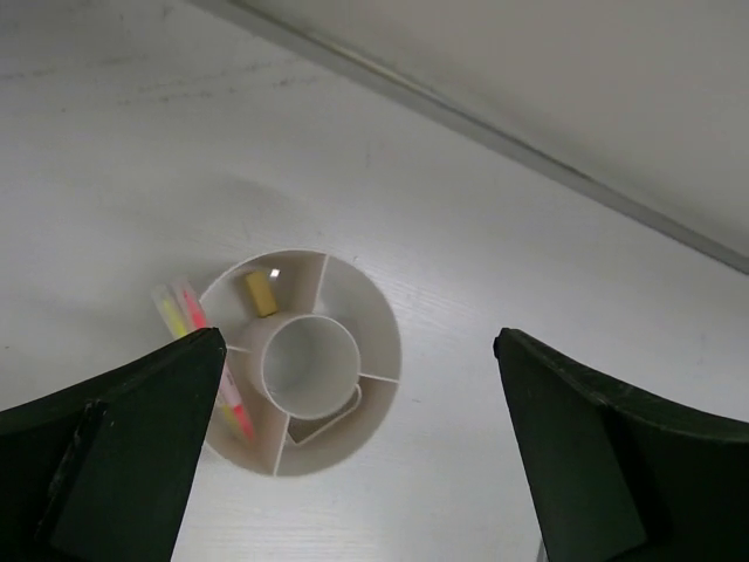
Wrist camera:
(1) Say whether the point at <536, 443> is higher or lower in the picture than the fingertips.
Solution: The point at <536, 443> is lower in the picture.
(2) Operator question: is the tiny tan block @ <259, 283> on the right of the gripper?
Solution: no
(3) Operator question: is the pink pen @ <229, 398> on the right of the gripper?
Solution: no
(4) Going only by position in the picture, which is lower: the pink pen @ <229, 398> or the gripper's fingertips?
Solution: The pink pen @ <229, 398> is lower in the picture.
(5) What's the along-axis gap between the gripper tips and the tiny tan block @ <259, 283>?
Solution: Roughly 13.1 cm ahead of the tips.
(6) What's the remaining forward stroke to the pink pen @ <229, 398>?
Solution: 4.7 cm or so.
